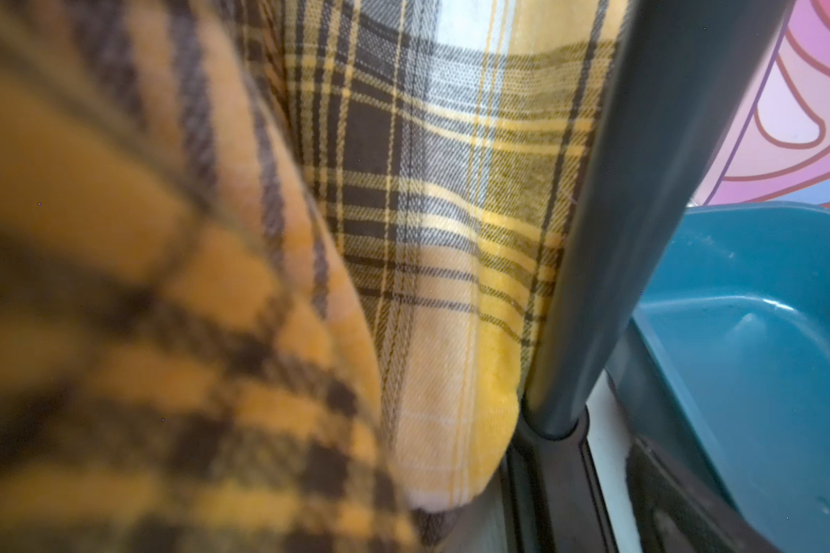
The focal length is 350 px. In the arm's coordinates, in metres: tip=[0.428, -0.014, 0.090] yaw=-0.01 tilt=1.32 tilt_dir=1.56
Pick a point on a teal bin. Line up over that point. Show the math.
Teal bin: at (814, 352)
Going straight down, the gripper lands at: (460, 534)
Gap right in the image ≈ 0.205 m
Gap up in the image ≈ 0.083 m
Image right, in the arm's axes = (cos(yaw), sin(yaw)) = (cos(-0.01), sin(-0.01)) = (1.000, -0.010)
Image up, in the arm's axes = (-sin(yaw), cos(yaw)) = (0.010, 1.000)
Move = gap right × image right + gap up × image up = 0.205 × (1.000, -0.010) + 0.083 × (0.010, 1.000) = (0.206, 0.081) m
New position = tip + move = (0.428, -0.014) + (0.206, 0.081) = (0.634, 0.067) m
Length of the move = √(0.206² + 0.081²) = 0.221 m
Already lined up (within 0.02 m)? 0.221 ≥ 0.02, so no
